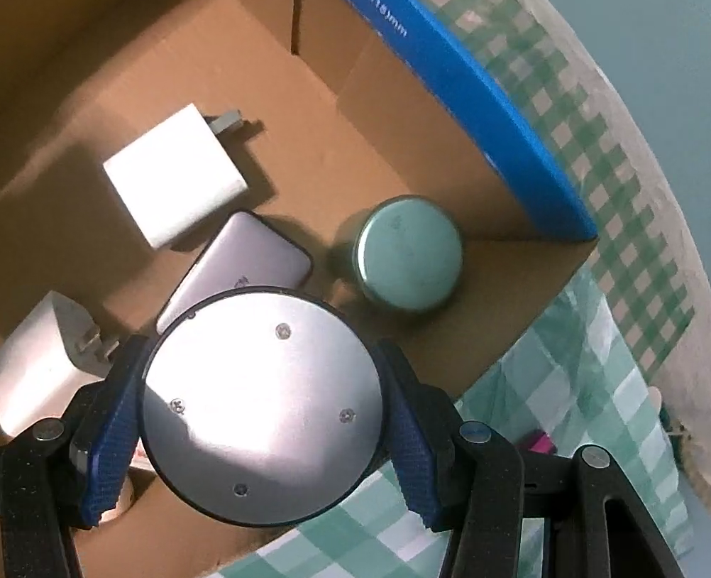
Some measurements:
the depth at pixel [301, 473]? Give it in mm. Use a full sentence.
Measured from the camera, pixel [301, 473] is 101 mm away.
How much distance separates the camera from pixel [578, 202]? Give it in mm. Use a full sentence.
The range from the camera to pixel [578, 202] is 114 mm.
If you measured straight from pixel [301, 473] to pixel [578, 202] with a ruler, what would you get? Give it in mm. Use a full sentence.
The estimated distance from pixel [578, 202] to pixel [301, 473] is 103 mm.
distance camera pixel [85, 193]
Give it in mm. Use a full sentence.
Measured from the camera, pixel [85, 193] is 186 mm away.
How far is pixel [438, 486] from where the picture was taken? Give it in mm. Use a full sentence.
Relative to the camera, pixel [438, 486] sits at a depth of 74 mm.
